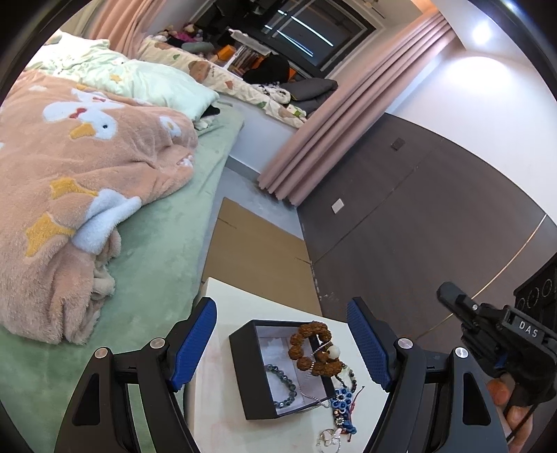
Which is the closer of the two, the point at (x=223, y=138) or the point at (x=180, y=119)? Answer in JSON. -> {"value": "point at (x=180, y=119)"}
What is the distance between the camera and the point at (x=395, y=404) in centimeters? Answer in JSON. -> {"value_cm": 4.3}
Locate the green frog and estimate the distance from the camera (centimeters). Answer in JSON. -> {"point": null, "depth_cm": null}
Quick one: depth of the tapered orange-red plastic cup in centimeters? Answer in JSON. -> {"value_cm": null}
